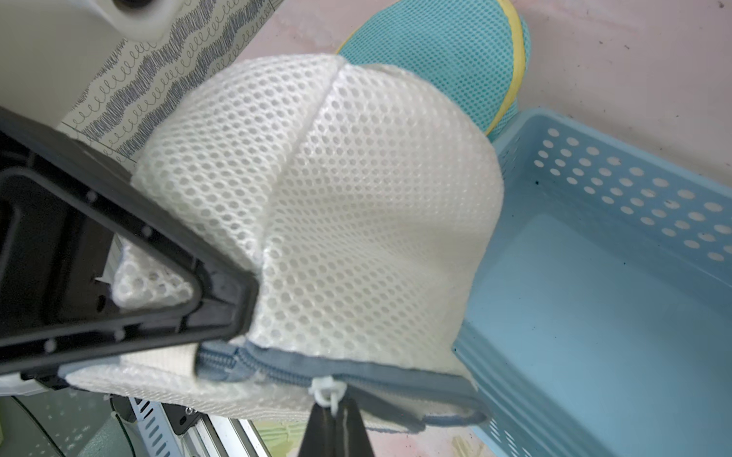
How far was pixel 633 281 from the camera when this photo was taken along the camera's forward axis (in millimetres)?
297

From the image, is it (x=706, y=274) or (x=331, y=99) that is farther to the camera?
(x=706, y=274)

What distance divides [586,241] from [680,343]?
0.303ft

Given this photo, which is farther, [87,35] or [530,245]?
[530,245]

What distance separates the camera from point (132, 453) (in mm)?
368

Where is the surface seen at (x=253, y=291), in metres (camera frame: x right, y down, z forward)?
(-0.031, 0.016, 0.085)

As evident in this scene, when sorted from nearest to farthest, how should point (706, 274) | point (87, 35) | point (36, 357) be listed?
point (36, 357) → point (87, 35) → point (706, 274)

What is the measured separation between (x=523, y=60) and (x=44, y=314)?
1.021 ft

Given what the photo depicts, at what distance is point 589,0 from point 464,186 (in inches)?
14.99

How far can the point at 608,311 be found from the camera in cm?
29.6

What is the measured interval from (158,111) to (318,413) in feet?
1.955

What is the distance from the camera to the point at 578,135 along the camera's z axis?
26.5 cm

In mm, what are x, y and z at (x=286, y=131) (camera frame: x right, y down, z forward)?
(-26, -29, 102)

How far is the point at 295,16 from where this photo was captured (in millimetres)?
499

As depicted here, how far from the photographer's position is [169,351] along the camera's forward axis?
0.275 feet

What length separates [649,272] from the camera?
29.6 centimetres

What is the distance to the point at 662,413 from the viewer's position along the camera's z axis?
270mm

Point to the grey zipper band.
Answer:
(374, 371)
